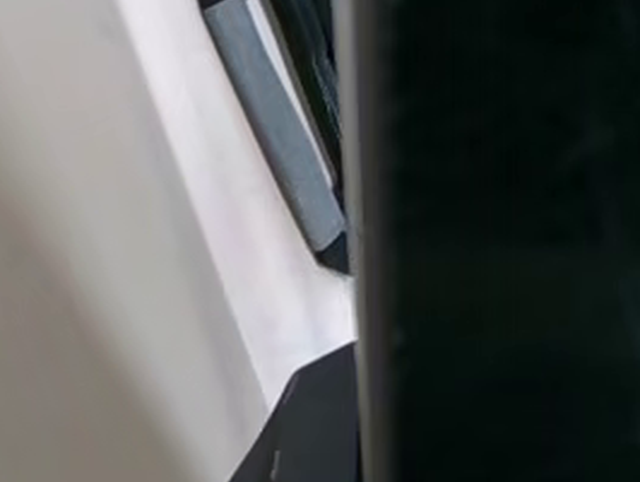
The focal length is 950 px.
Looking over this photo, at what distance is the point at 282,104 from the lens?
0.347m

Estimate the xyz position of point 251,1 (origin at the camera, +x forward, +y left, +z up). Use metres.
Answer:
(0.366, 0.025, 0.091)

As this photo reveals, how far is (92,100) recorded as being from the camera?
0.772 ft

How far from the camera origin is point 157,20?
0.949ft

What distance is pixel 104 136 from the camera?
23.6 cm

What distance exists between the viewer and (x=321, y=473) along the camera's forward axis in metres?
0.067

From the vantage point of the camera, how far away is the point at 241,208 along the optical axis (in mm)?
305

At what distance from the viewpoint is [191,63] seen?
303 mm

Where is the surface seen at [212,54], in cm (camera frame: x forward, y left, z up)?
(32.4, 3.5, 6.3)

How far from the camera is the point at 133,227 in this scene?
233 millimetres

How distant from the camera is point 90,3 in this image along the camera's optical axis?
250 millimetres
